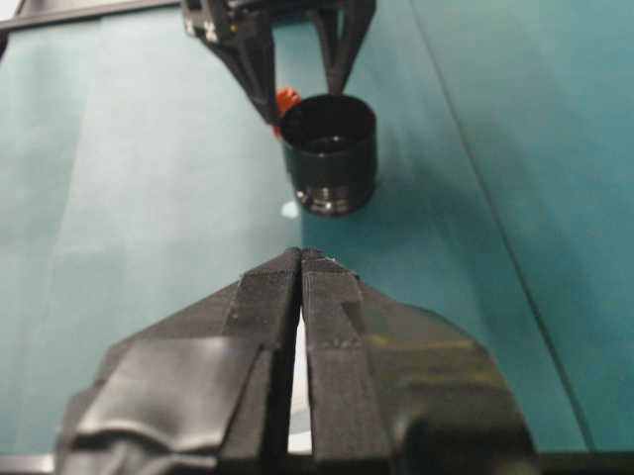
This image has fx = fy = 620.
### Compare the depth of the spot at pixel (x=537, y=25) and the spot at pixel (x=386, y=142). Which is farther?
the spot at pixel (x=537, y=25)

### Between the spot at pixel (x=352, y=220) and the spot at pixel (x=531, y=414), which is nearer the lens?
the spot at pixel (x=531, y=414)

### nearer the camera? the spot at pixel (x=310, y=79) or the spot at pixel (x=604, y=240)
the spot at pixel (x=604, y=240)

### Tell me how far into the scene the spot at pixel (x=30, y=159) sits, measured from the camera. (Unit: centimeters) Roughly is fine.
59 cm

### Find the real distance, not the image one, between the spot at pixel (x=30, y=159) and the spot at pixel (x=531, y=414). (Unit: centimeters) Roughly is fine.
50 cm

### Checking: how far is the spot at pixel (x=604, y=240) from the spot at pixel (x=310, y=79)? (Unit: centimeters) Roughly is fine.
34 cm

